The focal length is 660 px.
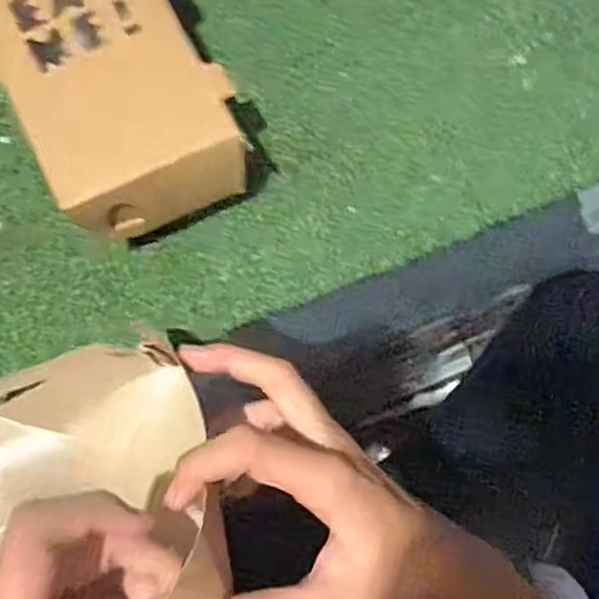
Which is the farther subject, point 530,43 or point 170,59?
point 530,43

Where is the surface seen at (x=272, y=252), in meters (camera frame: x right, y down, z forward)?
(-0.014, -0.025, 0.368)

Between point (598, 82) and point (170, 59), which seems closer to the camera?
point (170, 59)

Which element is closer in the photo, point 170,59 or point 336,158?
point 170,59

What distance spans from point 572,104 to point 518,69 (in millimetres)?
38

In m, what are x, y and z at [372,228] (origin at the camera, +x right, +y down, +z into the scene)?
(0.041, -0.039, 0.365)

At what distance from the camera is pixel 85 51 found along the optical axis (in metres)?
0.349

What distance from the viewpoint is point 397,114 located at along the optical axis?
0.384 metres

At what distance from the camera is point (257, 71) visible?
15.71 inches

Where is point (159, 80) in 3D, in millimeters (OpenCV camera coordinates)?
(-68, -107, 338)

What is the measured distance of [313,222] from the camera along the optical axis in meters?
0.370

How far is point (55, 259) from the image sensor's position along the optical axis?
38.0 centimetres

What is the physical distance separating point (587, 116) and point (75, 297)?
304mm

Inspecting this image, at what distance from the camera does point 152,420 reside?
36.0 cm

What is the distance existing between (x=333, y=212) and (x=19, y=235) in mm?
177

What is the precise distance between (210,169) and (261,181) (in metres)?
0.051

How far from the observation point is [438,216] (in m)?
0.364

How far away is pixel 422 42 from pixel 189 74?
5.73 inches

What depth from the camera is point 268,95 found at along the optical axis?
1.292ft

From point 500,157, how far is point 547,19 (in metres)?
0.093

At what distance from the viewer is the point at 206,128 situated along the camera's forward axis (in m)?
0.326
